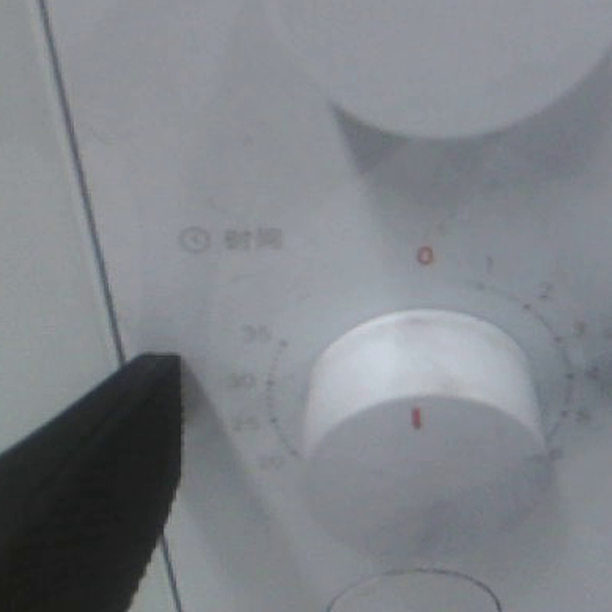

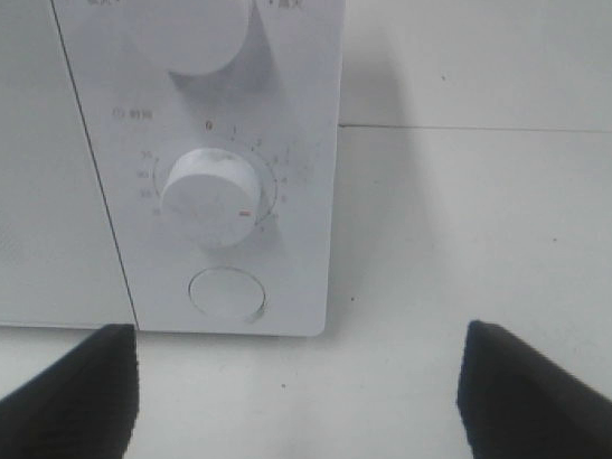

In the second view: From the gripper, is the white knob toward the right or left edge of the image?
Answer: Left
